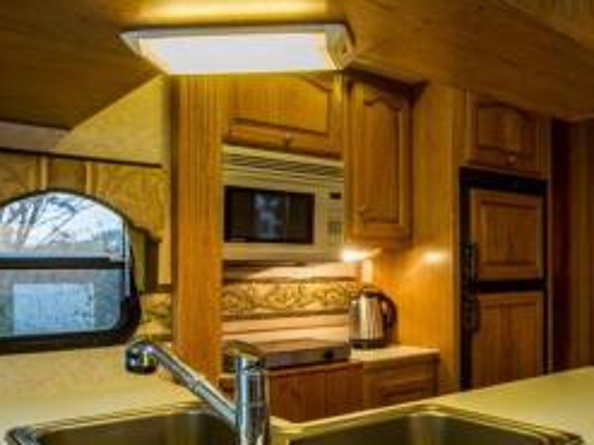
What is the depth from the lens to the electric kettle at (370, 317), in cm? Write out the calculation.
Edges: (373, 287), (373, 348)
Physical span across the line of sight ≈ 28.8 cm
Span in the image = 348 − 287 = 61 px
Focal length ≈ 680 px
Distance from the camera = focal length × physical span ÷ span in the image = 680 × 28.8 ÷ 61 = 321.0 cm
